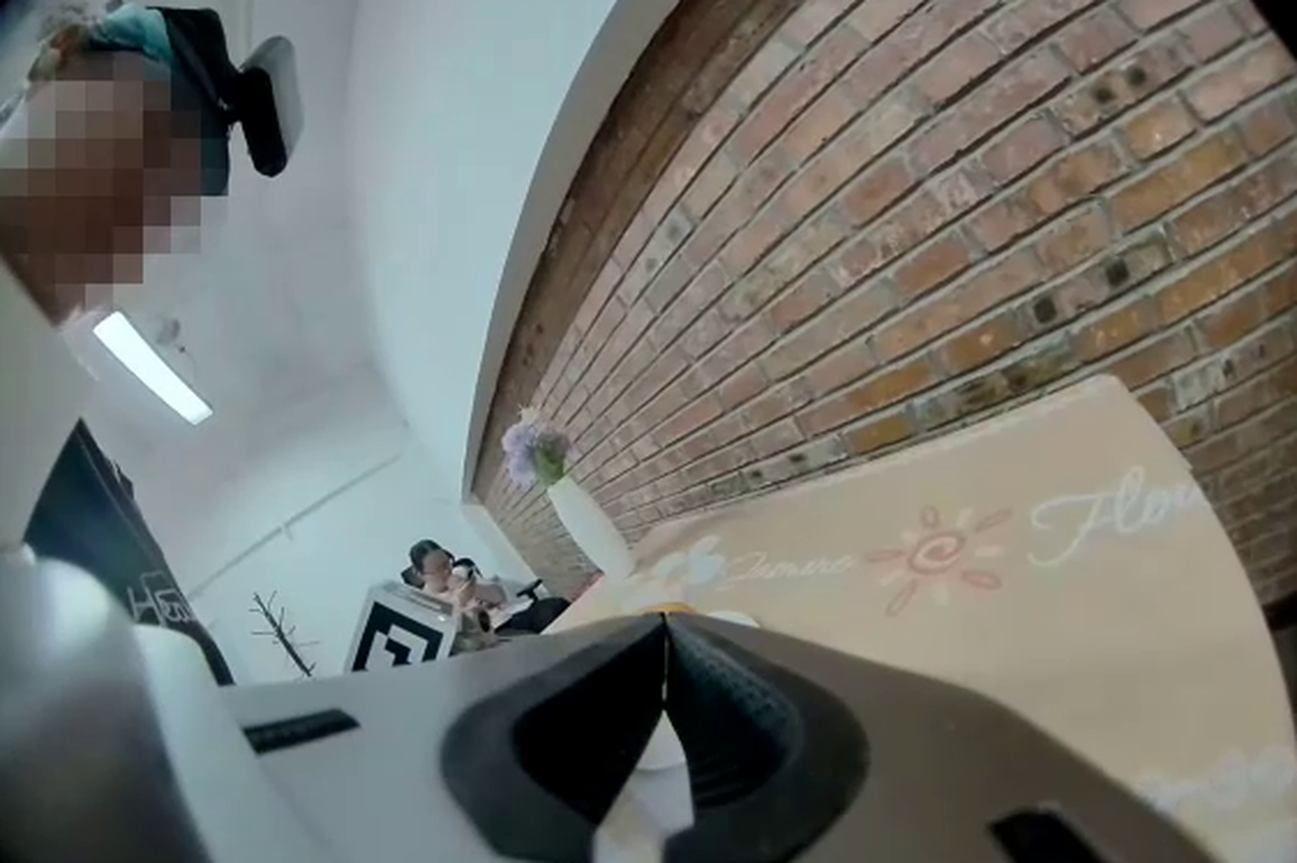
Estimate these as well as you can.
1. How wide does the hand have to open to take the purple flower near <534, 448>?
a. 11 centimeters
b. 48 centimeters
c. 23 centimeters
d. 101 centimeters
a
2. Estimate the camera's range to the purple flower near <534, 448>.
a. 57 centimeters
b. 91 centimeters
a
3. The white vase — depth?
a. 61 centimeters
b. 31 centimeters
a
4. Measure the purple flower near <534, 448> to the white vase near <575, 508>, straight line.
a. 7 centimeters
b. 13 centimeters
b
